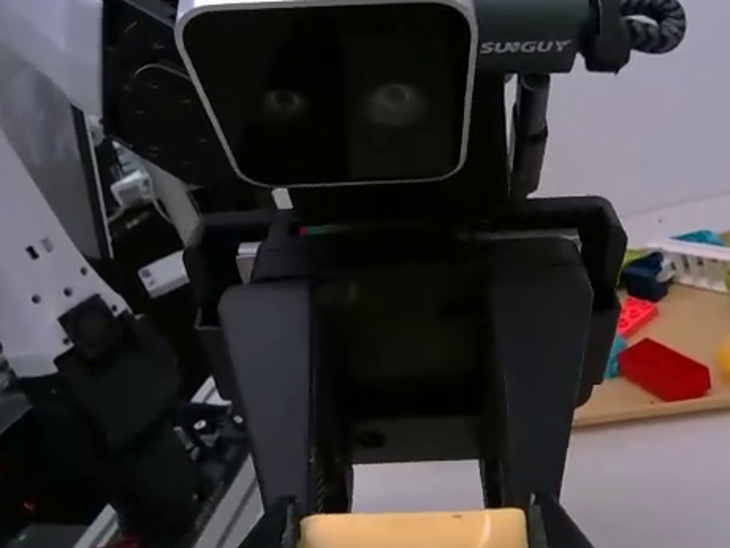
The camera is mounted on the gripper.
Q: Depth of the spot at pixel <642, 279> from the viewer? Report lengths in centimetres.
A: 56.2 centimetres, roughly.
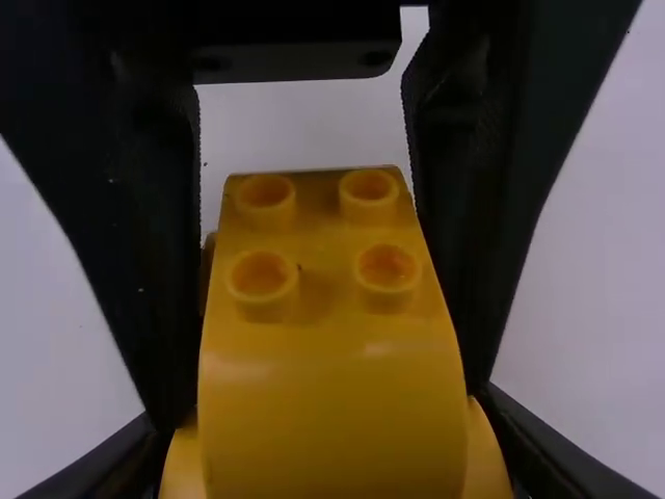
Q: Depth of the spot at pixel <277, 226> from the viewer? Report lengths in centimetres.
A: 6.6 centimetres, roughly.
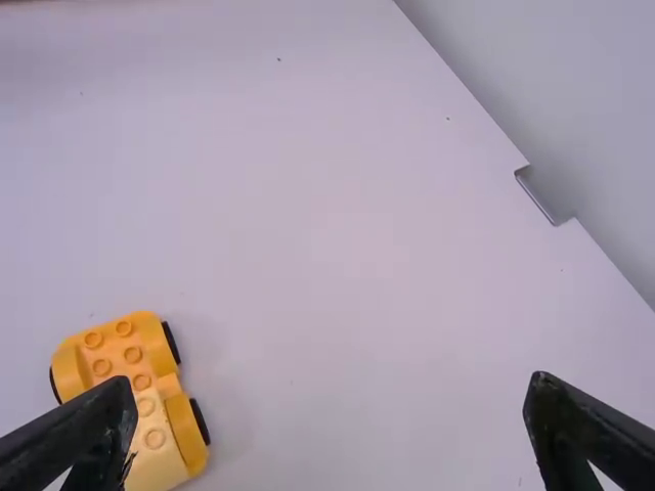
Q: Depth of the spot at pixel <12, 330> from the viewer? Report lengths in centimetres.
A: 23.1 centimetres, roughly.
